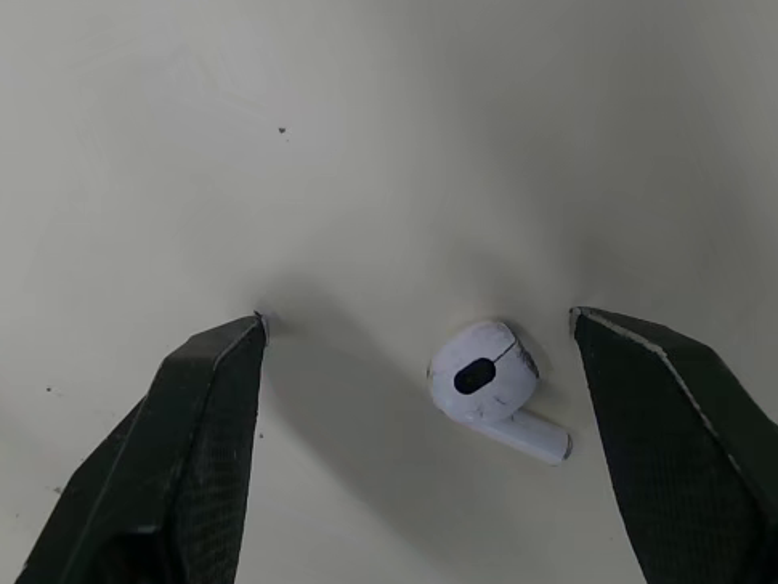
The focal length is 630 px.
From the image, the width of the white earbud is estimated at 14 mm.
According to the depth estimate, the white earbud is 101 mm from the camera.
